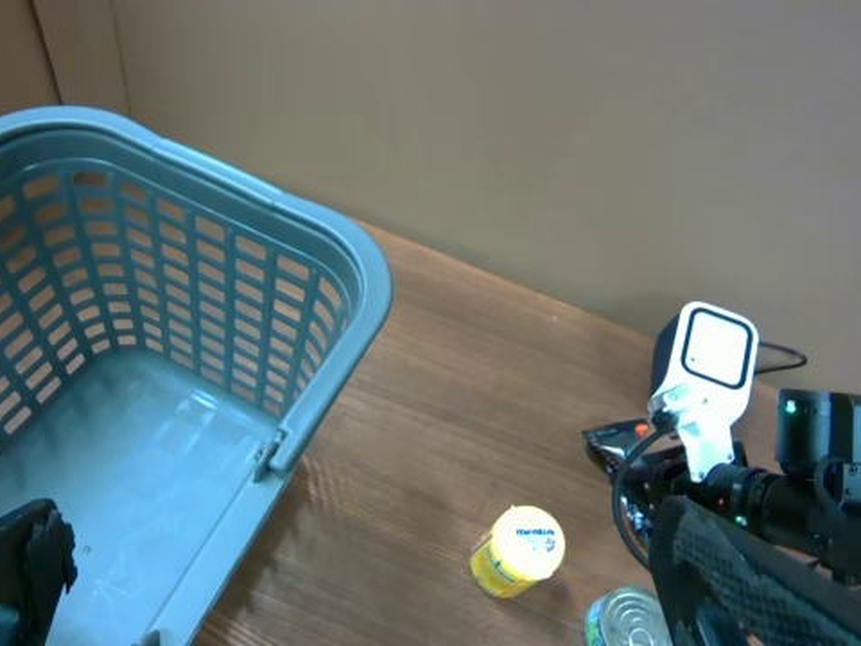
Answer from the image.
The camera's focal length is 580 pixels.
<question>Starting from the current fingertip position, how should the arm move in the gripper frame to reach the yellow can (millimetres)? Use a full sentence.</question>
<answer>Along the gripper's own axes, the yellow can is offset from the fingertips by 124 mm right, 295 mm down and 262 mm forward.</answer>
